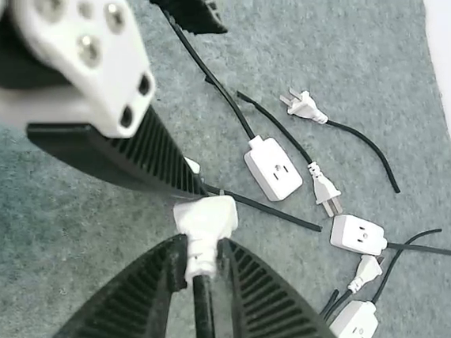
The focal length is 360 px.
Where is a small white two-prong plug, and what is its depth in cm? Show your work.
Pixel: (301, 106)
Endpoints: (301, 117), (308, 92)
Size in the image = √((308 − 301)² + (117 − 92)²) = 26 px
True size ≈ 2.4 cm
Depth = focal length × true size / size in the image = 360 × 2.4 / 26 = 33.2 cm
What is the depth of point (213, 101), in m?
0.308
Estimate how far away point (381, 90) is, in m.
0.393
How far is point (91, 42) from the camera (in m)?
0.067
